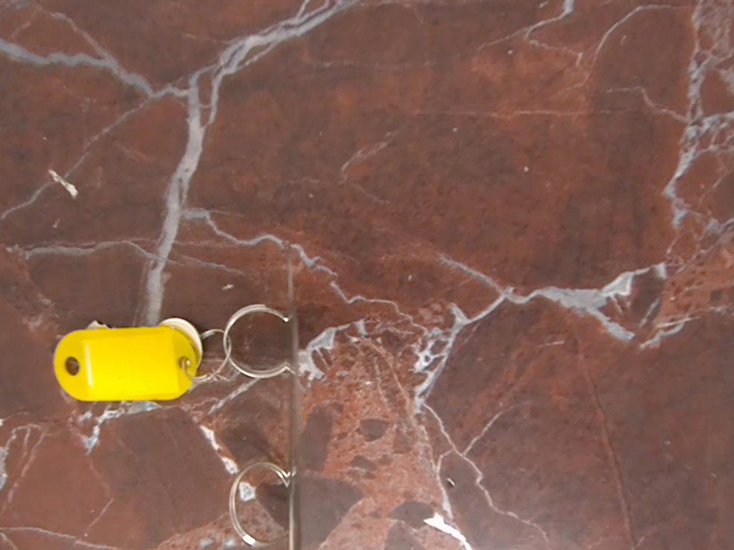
[request] Can you tell how far the yellow key tag seen at (126, 363) is from the camera? In metres, please.
[reply] 0.141
[request] distance from camera to pixel (528, 367)? In metres, please.
[reply] 0.159
[request] Tell me the distance from the viewpoint to pixel (642, 152). In metres, please.
[reply] 0.165
[request] How far would I have to move to get from pixel (341, 376) to the yellow key tag seen at (126, 363) in a straight line? In metres, please.
[reply] 0.067
[request] Given 0.3 m, is pixel (80, 137) nearer the camera than that?
[reply] Yes
[request] Give me the depth of pixel (341, 376). In metres, please.
[reply] 0.156
[request] Estimate the camera's range to pixel (223, 293). In metres, please.
[reply] 0.156
[request] I'd like the distance from the camera to pixel (262, 526). In metres, please.
[reply] 0.152
